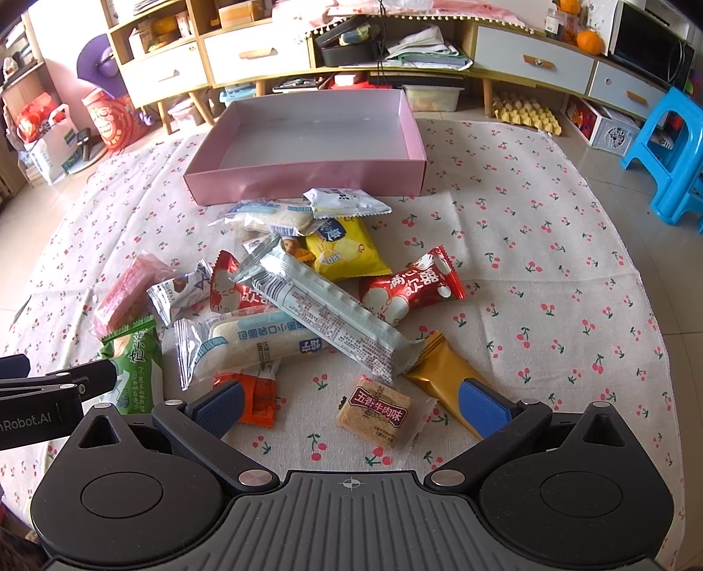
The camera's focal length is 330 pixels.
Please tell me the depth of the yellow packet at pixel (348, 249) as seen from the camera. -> about 263 mm
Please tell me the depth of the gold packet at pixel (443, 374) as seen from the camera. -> about 218 mm
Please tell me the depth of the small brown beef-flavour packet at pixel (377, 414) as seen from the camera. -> about 193 mm
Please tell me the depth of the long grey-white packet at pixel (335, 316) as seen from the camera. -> about 213 mm
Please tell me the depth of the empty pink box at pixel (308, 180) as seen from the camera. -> about 311 mm
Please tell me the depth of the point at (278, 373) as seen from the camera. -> about 231 mm
